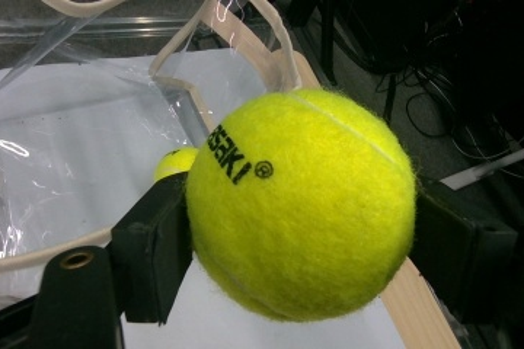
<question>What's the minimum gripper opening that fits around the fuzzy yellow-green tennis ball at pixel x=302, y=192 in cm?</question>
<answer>about 5.6 cm</answer>
